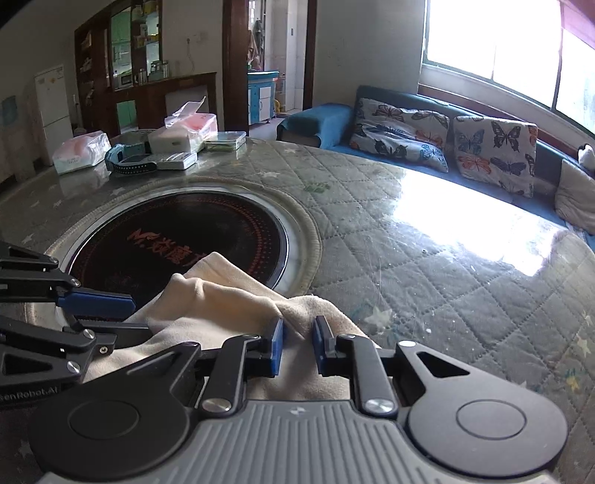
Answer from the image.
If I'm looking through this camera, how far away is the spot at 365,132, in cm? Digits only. 146.5
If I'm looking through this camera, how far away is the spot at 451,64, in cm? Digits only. 173.9
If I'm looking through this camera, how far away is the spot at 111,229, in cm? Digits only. 26.9
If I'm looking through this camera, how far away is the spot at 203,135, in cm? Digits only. 43.9
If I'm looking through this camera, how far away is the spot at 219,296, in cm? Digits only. 16.5
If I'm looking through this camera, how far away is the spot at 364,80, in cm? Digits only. 161.3
